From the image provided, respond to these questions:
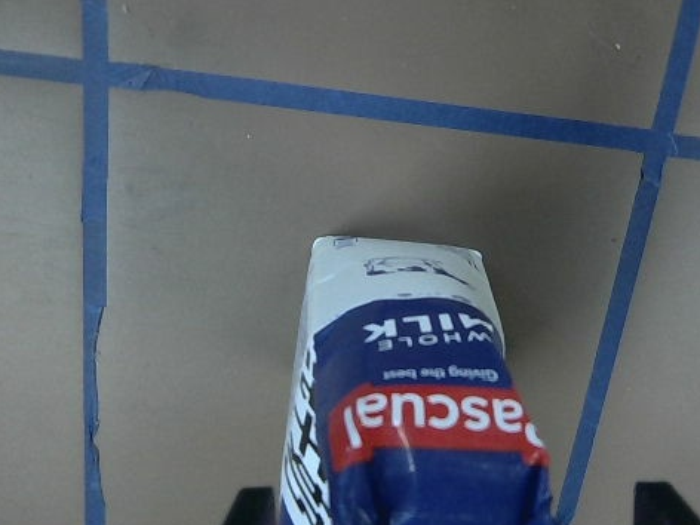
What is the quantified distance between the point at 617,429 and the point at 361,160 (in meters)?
0.184

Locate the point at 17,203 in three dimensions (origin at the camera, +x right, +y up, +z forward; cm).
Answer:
(-14.1, 2.5, 30.3)

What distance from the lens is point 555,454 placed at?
0.339m

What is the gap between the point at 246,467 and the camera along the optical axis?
345mm

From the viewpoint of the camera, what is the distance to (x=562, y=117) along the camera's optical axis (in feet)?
0.935

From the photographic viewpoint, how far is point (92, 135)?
292 mm

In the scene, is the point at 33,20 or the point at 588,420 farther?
the point at 588,420

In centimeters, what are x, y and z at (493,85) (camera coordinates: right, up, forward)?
(5.9, 7.3, 28.1)

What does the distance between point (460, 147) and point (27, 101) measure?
0.583 ft

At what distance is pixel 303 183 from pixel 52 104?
105 mm

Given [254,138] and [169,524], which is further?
[169,524]

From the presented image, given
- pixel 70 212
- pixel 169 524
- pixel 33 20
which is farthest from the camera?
pixel 169 524

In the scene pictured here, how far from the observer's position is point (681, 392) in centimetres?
32.7

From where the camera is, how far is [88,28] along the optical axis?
27.8 centimetres

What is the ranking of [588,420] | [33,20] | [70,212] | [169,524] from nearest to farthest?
[33,20]
[70,212]
[588,420]
[169,524]

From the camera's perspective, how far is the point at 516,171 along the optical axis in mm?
293

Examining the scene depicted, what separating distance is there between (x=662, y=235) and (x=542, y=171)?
64mm

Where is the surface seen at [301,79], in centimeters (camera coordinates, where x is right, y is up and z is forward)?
(-1.9, 7.5, 28.2)

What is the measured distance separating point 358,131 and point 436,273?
3.52 inches

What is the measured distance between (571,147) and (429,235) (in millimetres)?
72

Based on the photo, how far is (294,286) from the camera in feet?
1.026

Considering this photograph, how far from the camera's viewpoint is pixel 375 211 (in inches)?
11.82

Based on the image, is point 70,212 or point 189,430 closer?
point 70,212
